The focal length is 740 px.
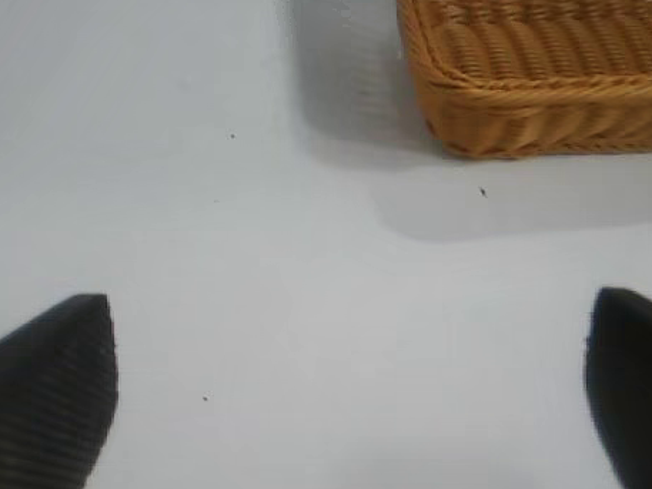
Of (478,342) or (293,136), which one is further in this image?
(293,136)

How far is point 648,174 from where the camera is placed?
46.9 cm

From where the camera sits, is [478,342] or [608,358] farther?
[478,342]

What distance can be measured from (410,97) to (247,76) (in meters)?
0.115

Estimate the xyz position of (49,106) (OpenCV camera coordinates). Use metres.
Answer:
(-0.180, -0.091, 0.487)

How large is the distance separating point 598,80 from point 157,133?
0.888 ft

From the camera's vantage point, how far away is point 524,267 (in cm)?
42.8

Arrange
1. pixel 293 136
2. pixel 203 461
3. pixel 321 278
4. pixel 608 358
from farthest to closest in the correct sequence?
pixel 293 136 → pixel 321 278 → pixel 203 461 → pixel 608 358

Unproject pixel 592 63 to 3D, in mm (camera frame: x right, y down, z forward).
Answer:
(191, -129, 513)

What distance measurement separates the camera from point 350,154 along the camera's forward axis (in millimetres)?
474

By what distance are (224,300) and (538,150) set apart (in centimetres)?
21.9

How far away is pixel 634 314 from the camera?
0.107 meters

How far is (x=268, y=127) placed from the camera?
0.485 metres

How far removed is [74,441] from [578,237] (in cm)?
38.0

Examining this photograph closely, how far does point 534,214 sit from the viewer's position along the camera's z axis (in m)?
0.448

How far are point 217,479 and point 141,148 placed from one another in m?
0.213

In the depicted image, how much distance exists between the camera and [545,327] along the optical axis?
40.7 centimetres

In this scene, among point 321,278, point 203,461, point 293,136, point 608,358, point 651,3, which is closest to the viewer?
point 608,358

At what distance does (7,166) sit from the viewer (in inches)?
18.02

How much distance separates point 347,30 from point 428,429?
1.013ft

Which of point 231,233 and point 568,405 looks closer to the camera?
point 568,405

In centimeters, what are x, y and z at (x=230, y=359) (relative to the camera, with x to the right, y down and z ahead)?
(-4.9, 6.0, 39.2)

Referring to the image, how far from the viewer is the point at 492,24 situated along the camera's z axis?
535 millimetres
